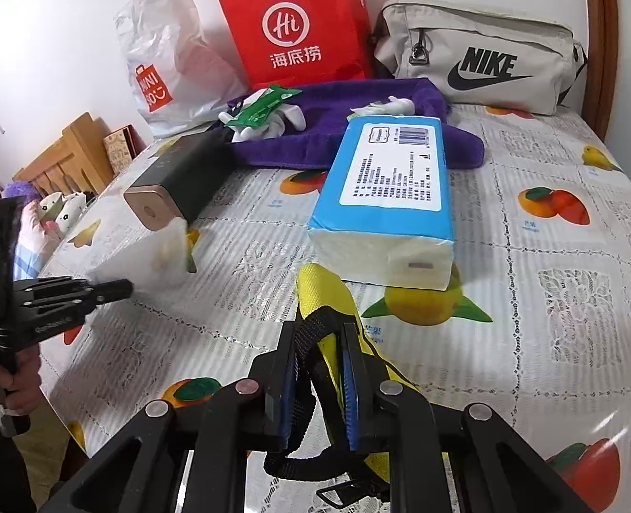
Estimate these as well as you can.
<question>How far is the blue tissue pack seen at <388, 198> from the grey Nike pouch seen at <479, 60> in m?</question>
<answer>0.353</answer>
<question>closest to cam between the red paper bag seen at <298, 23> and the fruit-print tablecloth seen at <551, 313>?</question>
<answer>fruit-print tablecloth</answer>
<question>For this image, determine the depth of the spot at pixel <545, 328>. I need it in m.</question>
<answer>0.147</answer>
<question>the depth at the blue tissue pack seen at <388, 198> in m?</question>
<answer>0.176</answer>
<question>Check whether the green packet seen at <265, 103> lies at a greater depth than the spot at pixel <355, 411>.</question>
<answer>Yes</answer>
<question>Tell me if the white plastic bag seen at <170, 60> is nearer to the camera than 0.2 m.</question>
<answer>No</answer>
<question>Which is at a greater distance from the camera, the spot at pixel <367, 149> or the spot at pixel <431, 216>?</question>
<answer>spot at pixel <367, 149></answer>
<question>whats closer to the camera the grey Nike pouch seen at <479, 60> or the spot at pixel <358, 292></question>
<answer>spot at pixel <358, 292></answer>
